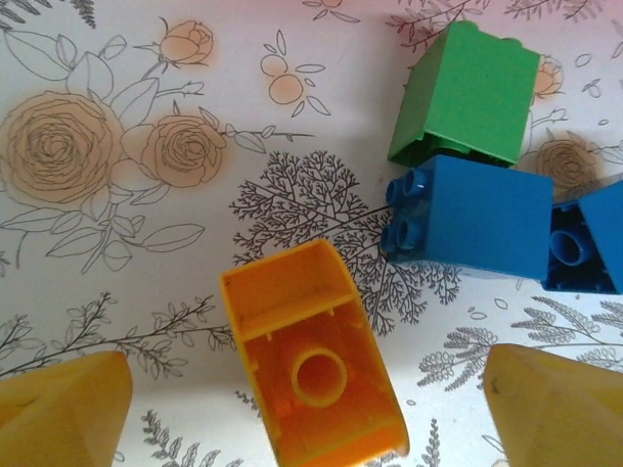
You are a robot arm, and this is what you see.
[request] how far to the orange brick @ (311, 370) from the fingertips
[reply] 0.007 m.
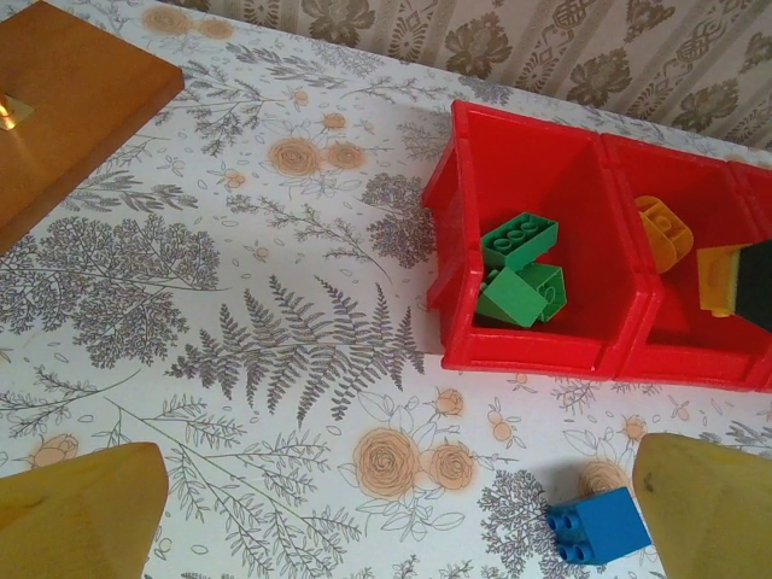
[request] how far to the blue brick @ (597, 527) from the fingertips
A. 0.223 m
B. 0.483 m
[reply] A
